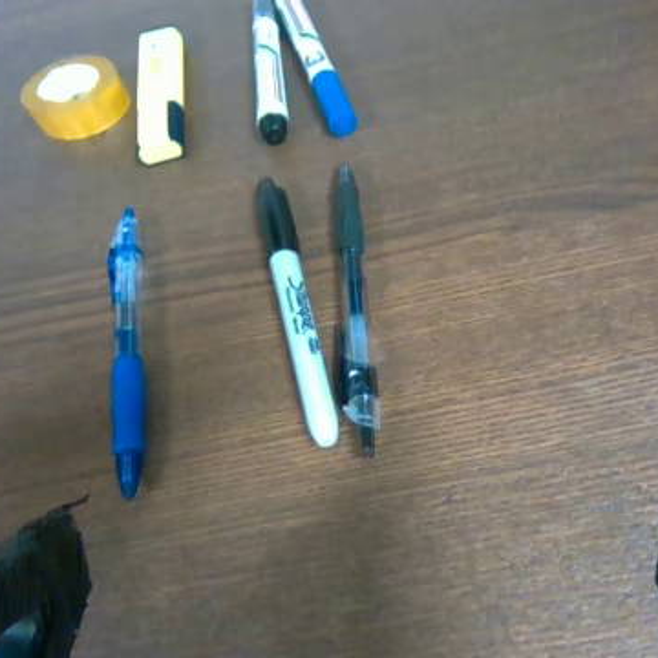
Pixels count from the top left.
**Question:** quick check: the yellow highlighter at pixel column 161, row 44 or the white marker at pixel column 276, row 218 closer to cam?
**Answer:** white marker

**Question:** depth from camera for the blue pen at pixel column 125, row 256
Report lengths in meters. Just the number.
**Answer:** 0.264

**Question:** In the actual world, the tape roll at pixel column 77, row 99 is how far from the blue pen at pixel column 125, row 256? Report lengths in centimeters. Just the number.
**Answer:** 12.1

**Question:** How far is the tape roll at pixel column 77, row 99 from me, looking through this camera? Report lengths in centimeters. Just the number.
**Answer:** 32.2

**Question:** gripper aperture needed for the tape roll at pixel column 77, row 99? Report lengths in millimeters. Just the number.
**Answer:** 52

